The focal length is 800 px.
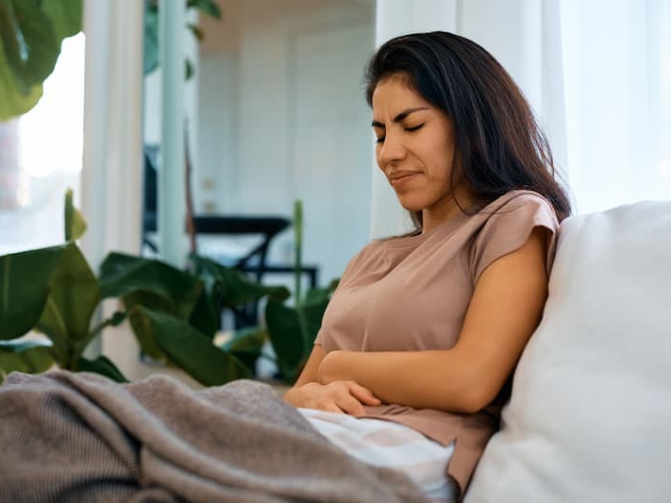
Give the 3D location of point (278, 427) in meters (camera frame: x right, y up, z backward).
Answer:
(-0.06, -0.17, -0.78)

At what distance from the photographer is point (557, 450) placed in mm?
809

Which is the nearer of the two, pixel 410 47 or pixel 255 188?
pixel 410 47

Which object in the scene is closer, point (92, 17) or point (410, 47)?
point (410, 47)

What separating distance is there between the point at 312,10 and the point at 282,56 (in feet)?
2.37

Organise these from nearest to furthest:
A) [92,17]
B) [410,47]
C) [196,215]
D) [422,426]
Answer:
[422,426]
[410,47]
[92,17]
[196,215]

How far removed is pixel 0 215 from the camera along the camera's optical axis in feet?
13.5

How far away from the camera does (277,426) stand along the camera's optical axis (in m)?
0.79

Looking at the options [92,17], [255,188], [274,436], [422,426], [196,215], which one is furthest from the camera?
[255,188]

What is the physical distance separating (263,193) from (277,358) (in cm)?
306

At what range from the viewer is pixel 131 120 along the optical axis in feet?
7.34

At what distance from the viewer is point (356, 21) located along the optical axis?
107 inches

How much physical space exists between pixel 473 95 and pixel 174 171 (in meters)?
1.44

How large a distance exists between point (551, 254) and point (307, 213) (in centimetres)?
300

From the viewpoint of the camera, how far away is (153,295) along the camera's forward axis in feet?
6.99

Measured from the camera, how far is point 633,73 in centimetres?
128

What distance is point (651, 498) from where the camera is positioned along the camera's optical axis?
29.7 inches

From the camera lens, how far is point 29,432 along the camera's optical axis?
764mm

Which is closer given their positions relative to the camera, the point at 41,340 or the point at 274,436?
the point at 274,436

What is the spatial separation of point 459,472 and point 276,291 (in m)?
1.29

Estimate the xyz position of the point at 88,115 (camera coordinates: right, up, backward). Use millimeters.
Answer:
(-675, 371, -2182)

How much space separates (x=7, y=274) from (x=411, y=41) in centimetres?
102

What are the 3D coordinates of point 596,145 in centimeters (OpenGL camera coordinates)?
(44, 18, -133)
